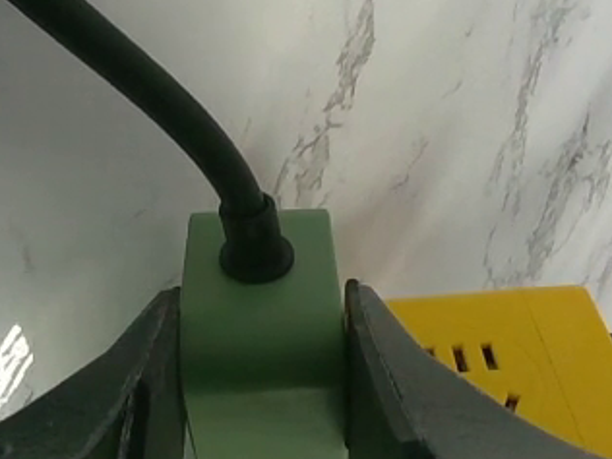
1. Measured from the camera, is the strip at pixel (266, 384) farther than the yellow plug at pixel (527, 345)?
no
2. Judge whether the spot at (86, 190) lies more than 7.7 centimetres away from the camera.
yes
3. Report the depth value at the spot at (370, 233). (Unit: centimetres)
22.1 centimetres
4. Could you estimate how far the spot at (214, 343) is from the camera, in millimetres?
126 millimetres
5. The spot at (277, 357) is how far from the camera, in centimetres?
12.6 centimetres
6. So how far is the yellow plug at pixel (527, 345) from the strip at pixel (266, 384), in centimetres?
7.2 centimetres
